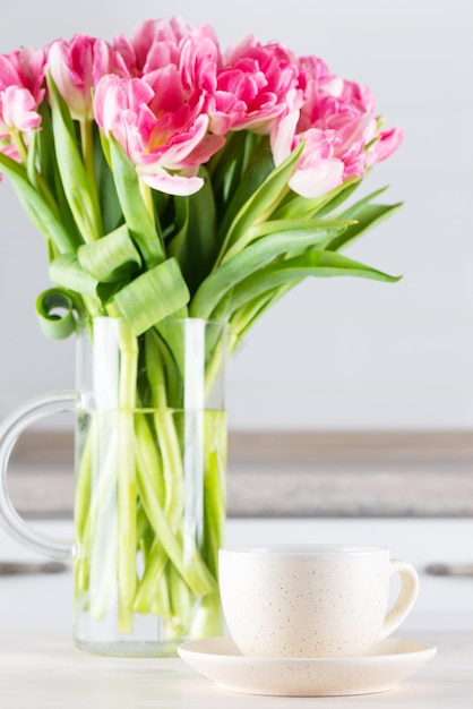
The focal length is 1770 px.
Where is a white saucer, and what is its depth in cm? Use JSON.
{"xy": [307, 671], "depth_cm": 94.3}
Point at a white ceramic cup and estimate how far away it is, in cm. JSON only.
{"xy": [312, 599], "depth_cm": 97.7}
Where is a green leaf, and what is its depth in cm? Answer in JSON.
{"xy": [300, 273], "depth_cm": 117.7}
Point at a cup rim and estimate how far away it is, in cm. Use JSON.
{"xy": [304, 551], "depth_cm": 103.8}
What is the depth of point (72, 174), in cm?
116.1
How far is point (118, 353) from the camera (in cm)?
112.9
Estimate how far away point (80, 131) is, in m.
1.20
